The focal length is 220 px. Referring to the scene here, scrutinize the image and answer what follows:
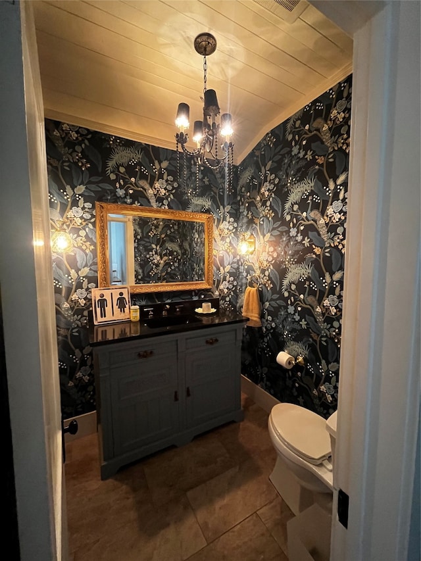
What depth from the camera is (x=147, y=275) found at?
201 cm

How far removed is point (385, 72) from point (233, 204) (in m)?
2.02

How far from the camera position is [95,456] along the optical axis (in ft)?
5.43

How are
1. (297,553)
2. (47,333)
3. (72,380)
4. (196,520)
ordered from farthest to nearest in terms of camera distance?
(72,380)
(196,520)
(297,553)
(47,333)

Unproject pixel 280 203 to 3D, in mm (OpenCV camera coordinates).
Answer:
(607, -667, 1920)

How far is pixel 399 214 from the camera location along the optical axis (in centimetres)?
41

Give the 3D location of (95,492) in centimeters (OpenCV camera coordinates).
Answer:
(-72, 133, 139)

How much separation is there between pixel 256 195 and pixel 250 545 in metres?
2.44

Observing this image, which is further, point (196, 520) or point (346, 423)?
point (196, 520)

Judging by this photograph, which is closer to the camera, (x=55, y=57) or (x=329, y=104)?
(x=55, y=57)

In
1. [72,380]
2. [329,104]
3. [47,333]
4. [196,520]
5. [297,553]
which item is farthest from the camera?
[72,380]

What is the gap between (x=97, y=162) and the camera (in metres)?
1.77

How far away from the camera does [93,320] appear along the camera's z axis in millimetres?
1791

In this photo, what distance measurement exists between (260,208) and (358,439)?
1.96 m

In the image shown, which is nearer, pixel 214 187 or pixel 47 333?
pixel 47 333

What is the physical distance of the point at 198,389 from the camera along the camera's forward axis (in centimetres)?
176

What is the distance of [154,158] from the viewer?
77.3 inches

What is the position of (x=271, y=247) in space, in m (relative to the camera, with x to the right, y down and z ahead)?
(0.56, -0.30, 2.04)

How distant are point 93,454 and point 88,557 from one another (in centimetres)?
63

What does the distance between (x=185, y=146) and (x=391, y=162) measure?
206 centimetres

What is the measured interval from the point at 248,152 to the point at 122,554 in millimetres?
3001

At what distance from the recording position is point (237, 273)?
8.13 ft

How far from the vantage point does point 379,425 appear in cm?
44
